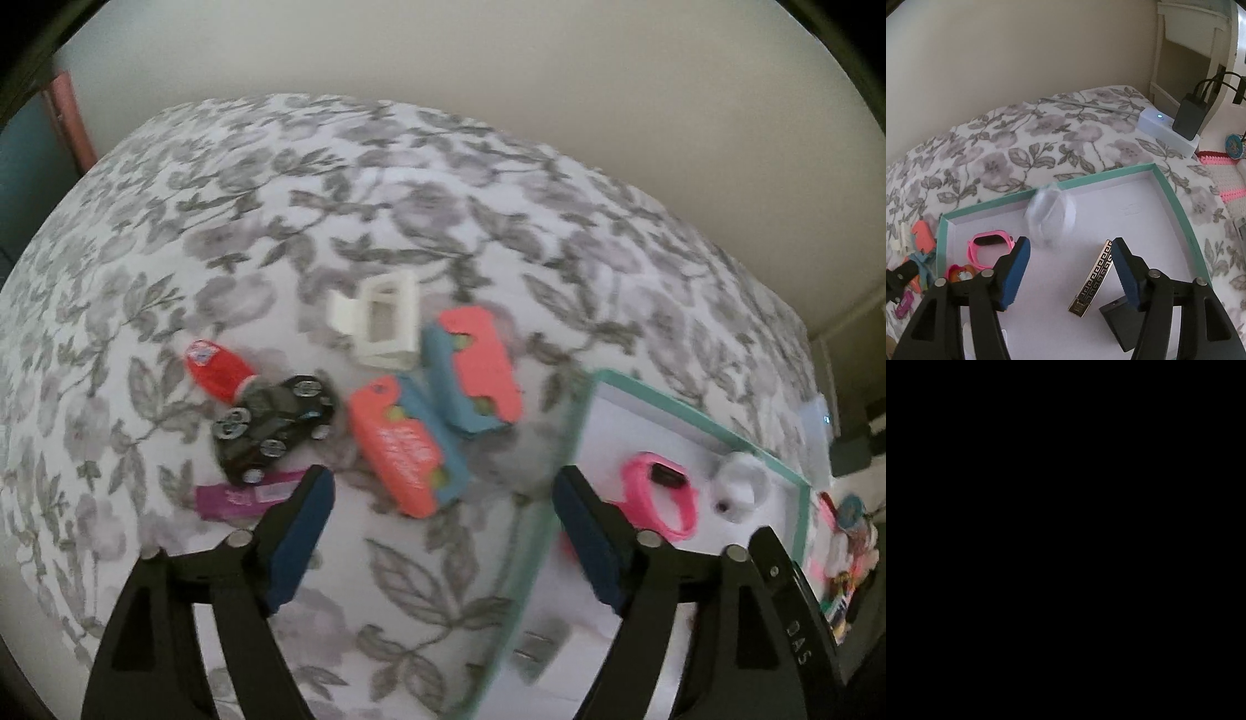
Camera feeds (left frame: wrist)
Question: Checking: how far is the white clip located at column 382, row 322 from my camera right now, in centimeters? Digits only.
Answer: 17.7

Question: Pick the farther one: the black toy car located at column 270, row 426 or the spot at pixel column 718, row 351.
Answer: spot at pixel column 718, row 351

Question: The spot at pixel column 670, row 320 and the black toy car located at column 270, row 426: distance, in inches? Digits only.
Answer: 11.5

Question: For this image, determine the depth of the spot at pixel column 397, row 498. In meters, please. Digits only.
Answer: 0.154

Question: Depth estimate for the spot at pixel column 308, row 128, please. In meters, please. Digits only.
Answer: 0.289

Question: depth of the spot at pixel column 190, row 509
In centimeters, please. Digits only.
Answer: 14.8

